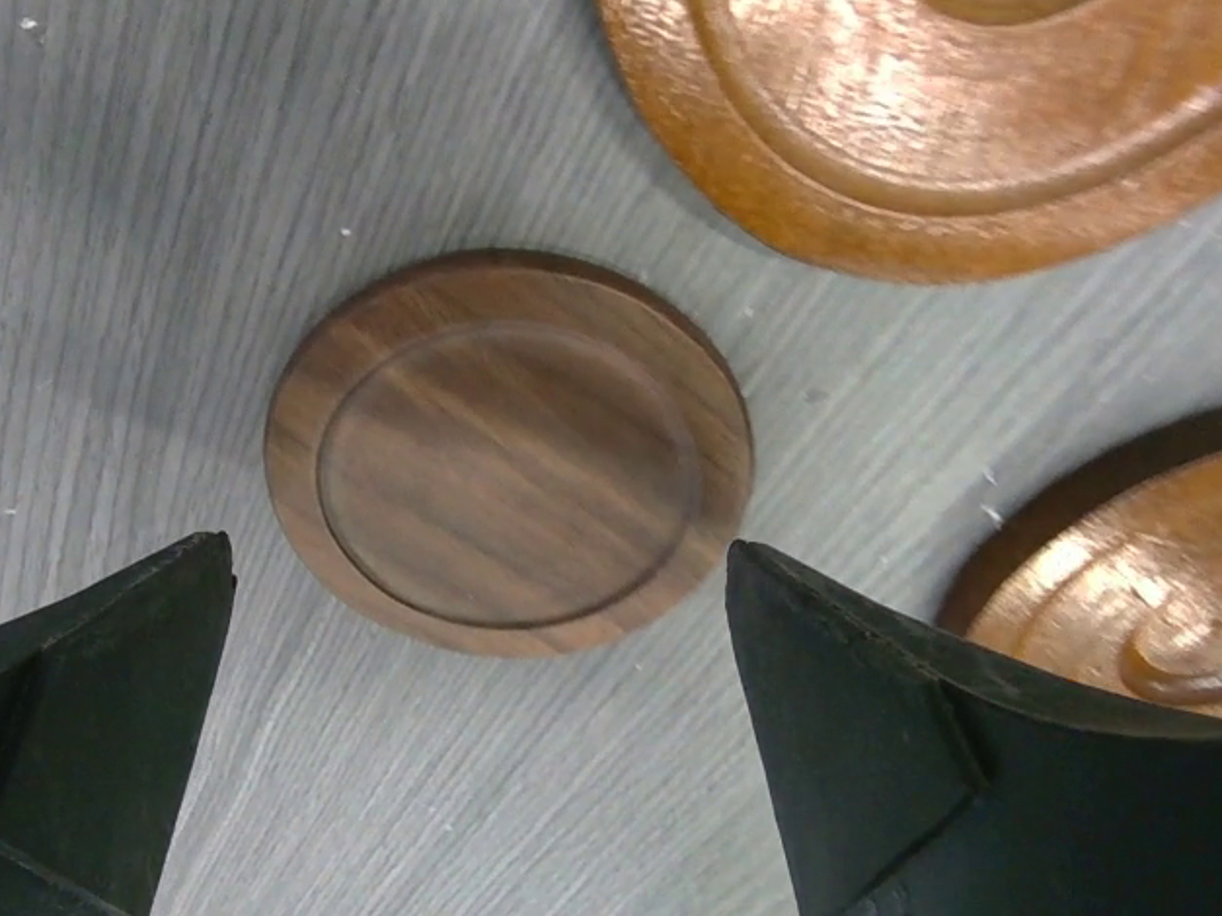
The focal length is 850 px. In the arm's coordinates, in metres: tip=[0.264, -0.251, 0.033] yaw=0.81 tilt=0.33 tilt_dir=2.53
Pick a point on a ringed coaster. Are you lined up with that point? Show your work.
Ringed coaster: pixel (511, 449)
Going straight down, the gripper lands at: (481, 506)
Gap right in the picture: about 0.006 m
Gap up in the picture: about 0.014 m
Picture right, in the arm's axes = (cos(yaw), sin(yaw)) = (cos(0.81), sin(0.81)) = (0.689, 0.724)
Picture up, in the arm's axes = (-sin(yaw), cos(yaw)) = (-0.724, 0.689)
Move = gap right * picture right + gap up * picture up = 0.006 * (0.689, 0.724) + 0.014 * (-0.724, 0.689) = (-0.006, 0.014) m
Goal = tip + move = (0.264, -0.251) + (-0.006, 0.014) = (0.258, -0.237) m
Length of the move = sqrt((-0.006)^2 + 0.014^2) = 0.015 m
Lined up (within 0.02 m)? 0.015 < 0.02, so yes
